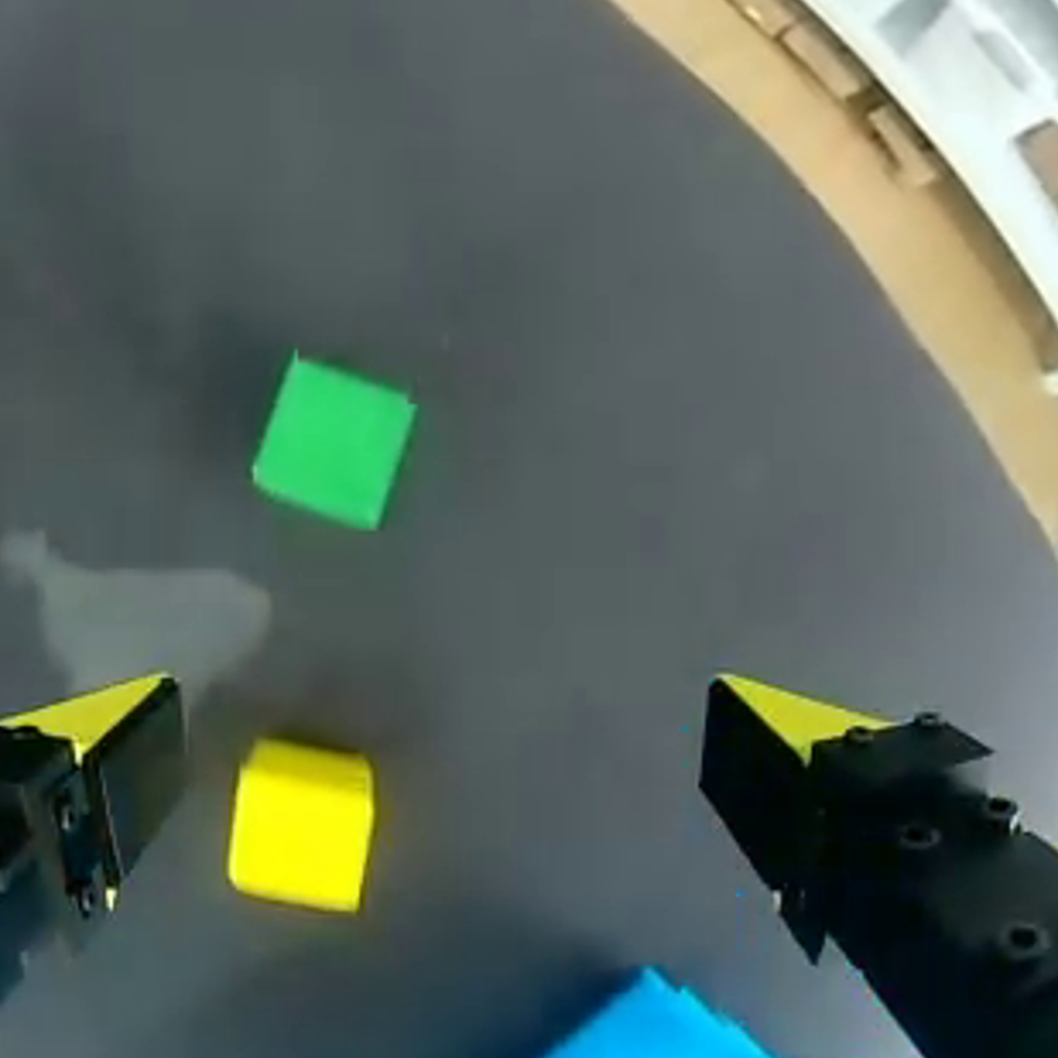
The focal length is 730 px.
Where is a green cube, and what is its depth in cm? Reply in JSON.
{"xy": [330, 457], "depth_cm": 15.6}
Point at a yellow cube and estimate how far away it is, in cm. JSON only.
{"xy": [299, 837], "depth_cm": 13.9}
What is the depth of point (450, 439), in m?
0.188
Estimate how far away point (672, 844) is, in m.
0.177
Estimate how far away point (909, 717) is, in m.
0.192
